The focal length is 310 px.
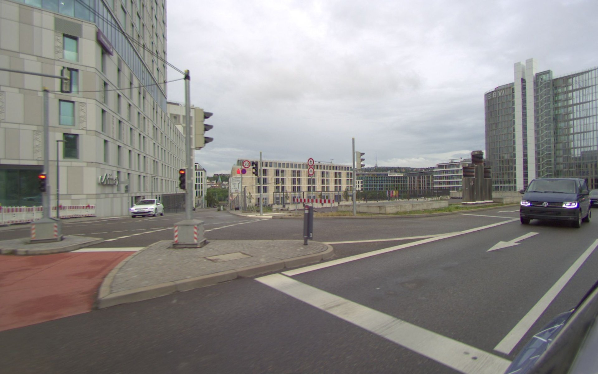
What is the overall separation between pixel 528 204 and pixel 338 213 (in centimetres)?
857

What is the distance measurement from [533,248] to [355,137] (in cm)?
989

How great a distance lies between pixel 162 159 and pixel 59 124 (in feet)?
109

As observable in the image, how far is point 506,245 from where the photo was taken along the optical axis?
7.99 meters

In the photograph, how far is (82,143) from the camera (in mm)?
28503

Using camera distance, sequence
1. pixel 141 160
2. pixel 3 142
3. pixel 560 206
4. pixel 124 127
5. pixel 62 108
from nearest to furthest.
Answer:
pixel 560 206
pixel 3 142
pixel 62 108
pixel 124 127
pixel 141 160

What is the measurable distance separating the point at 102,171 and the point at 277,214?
2141 cm

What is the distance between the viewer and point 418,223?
12616mm

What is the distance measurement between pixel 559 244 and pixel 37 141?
114 feet

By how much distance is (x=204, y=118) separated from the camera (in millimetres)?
7366

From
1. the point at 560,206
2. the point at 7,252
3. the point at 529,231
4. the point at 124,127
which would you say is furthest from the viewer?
the point at 124,127

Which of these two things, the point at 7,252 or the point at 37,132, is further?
the point at 37,132

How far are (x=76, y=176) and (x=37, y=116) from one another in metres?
5.60

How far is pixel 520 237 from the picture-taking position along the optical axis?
9.25 m

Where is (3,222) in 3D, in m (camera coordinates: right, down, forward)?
(-16.30, 2.13, 17.30)

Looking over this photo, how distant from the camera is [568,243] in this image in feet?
27.3

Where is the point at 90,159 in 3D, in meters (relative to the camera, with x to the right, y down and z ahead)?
(-19.10, -2.17, 28.85)

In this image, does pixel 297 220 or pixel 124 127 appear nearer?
pixel 297 220

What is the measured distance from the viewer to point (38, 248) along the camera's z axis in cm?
732

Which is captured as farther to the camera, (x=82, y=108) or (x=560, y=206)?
(x=82, y=108)

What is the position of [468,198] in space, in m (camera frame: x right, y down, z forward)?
(13.02, 1.08, 23.22)

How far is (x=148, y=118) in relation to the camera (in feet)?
163

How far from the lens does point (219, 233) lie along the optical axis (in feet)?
34.7
